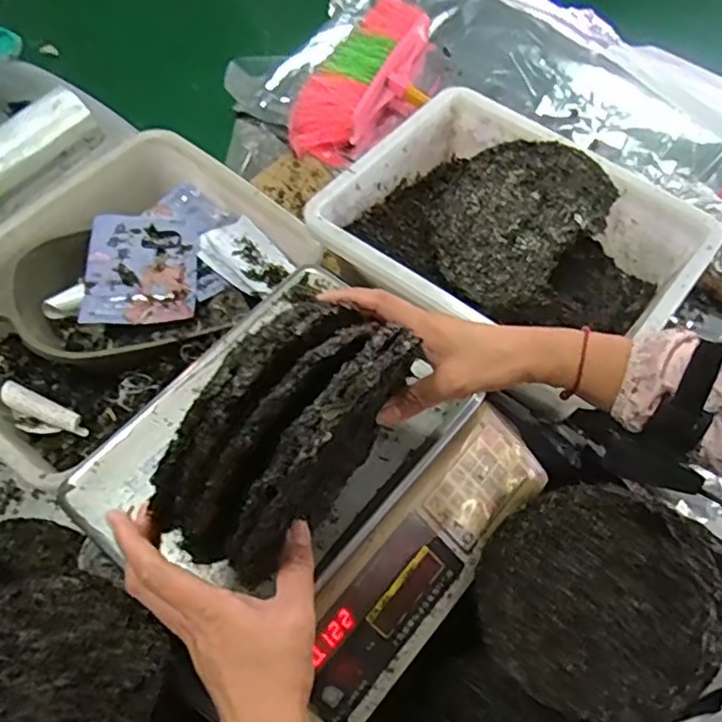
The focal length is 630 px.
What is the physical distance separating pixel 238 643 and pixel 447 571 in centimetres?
26.8

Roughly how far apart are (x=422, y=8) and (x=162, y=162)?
0.502 m

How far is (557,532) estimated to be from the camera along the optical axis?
0.572m

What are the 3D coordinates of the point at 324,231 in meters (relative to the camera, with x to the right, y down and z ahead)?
(-0.033, -0.129, 0.656)

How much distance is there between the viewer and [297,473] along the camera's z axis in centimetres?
34.6

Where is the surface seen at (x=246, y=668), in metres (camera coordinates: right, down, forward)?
(-0.064, 0.175, 0.357)

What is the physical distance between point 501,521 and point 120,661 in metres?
0.354

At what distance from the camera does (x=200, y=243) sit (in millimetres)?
801

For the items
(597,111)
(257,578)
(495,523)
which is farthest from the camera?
(597,111)

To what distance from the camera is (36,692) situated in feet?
1.690

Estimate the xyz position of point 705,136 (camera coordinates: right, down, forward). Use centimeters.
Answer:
(48.7, -31.5, 86.8)

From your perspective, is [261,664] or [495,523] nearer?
[261,664]

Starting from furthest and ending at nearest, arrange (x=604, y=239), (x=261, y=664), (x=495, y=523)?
(x=604, y=239), (x=495, y=523), (x=261, y=664)

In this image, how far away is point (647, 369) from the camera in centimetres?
41.7

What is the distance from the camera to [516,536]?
58.0cm

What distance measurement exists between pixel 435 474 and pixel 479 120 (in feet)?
1.477

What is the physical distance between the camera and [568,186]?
69.2cm

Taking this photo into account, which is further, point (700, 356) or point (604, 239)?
point (604, 239)

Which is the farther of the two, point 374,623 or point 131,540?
point 374,623

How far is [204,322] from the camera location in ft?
2.472

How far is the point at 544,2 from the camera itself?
106.0cm

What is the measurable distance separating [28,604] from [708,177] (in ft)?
3.130

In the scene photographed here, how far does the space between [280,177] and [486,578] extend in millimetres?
581
